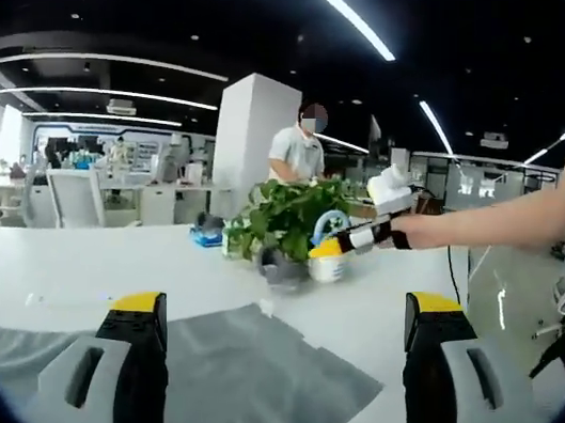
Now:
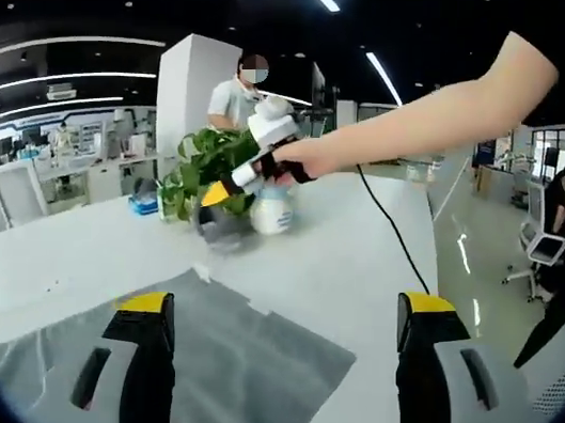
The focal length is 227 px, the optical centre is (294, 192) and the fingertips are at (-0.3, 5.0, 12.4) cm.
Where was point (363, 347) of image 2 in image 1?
[390, 380]
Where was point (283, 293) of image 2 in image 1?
[332, 332]
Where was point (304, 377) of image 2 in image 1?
[341, 397]
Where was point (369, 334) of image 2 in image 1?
[396, 371]
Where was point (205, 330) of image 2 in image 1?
[265, 354]
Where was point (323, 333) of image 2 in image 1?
[360, 366]
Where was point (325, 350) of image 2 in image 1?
[359, 379]
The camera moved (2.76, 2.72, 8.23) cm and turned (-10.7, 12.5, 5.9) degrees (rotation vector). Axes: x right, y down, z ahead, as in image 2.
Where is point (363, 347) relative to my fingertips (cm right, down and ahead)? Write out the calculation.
Match in image 1: (390, 380)
Lens distortion: too large to triangulate
Estimated depth ≈ 23.9 cm
Right of the camera ≈ 9.1 cm
Down from the camera ≈ 20.5 cm
From the fingertips = (right, down, depth) - fingertips = (9.1, 20.5, 23.9) - (-0.3, 5.0, 12.4) = (9.4, 15.5, 11.5) cm
Between the fingers? no
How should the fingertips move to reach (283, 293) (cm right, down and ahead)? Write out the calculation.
Match in image 1: (332, 332)
Lens distortion: too large to triangulate
Estimated depth ≈ 35.7 cm
Right of the camera ≈ -1.8 cm
Down from the camera ≈ 17.0 cm
From the fingertips = (right, down, depth) - fingertips = (-1.8, 17.0, 35.7) - (-0.3, 5.0, 12.4) = (-1.5, 12.0, 23.3) cm
Between the fingers? no
